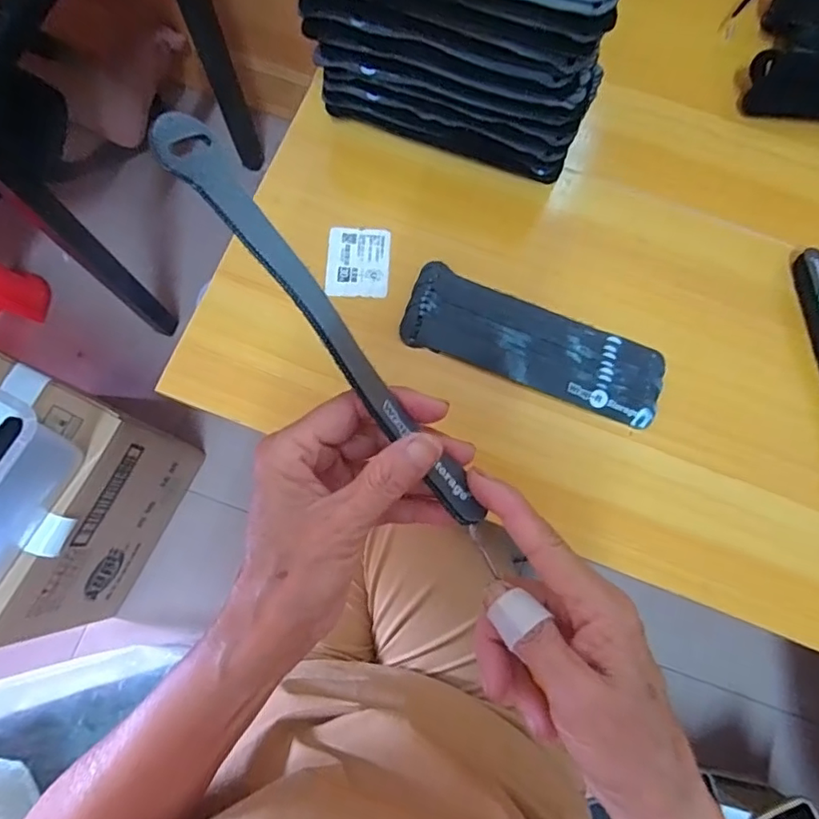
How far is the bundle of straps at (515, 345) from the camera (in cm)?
42.9
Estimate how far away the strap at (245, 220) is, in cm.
22.5
